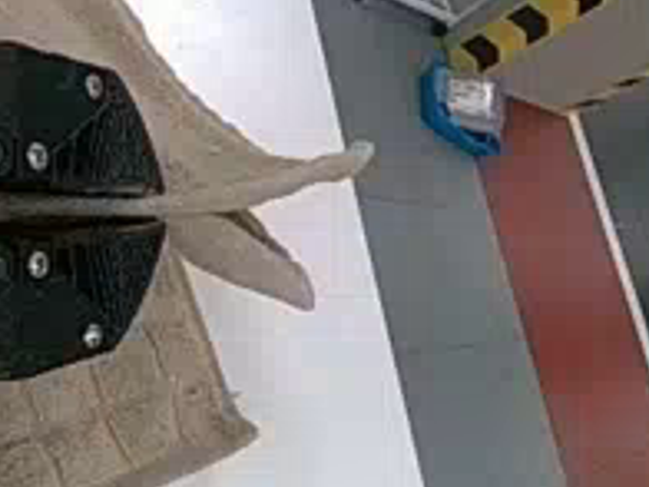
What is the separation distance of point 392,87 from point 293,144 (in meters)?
1.682

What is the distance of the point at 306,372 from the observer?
395 millimetres

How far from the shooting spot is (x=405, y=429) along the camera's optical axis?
43.0 cm

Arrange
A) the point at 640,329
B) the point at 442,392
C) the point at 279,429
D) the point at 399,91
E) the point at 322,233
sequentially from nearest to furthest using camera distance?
the point at 279,429 < the point at 322,233 < the point at 442,392 < the point at 399,91 < the point at 640,329

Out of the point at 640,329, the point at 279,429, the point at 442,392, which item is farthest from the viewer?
the point at 640,329

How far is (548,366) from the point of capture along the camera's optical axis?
215.4 cm

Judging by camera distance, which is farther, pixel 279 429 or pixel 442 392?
pixel 442 392

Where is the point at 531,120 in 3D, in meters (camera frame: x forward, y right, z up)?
(2.670, 0.794, 0.469)

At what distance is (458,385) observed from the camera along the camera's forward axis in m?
1.815

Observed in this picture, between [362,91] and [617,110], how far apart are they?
2004mm

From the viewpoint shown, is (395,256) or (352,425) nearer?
(352,425)

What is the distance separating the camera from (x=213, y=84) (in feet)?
1.364

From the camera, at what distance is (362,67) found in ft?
6.513

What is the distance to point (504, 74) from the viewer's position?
2.386 m

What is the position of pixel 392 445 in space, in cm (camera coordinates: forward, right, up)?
(42.0, 4.0, -11.7)

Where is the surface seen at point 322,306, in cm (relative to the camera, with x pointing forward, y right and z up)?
(41.8, 0.0, -3.6)

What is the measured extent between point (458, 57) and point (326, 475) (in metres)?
2.111

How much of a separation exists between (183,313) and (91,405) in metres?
0.061

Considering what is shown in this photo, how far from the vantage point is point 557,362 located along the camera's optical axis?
219.0cm

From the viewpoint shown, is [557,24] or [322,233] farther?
[557,24]

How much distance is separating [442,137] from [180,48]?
181.3 centimetres

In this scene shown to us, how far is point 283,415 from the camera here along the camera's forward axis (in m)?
0.376

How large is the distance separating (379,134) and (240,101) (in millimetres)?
1544
